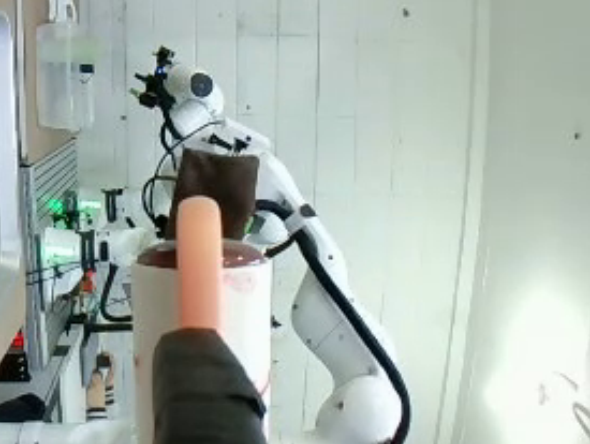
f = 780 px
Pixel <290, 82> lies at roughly 3.91 meters from the camera.
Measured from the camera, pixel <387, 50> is 3.95 meters away.
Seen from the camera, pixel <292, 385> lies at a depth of 4.16 meters.
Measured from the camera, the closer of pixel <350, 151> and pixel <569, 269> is pixel <569, 269>.
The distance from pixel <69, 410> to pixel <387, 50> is 2.51 meters.
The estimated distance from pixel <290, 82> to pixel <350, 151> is 0.46 meters.
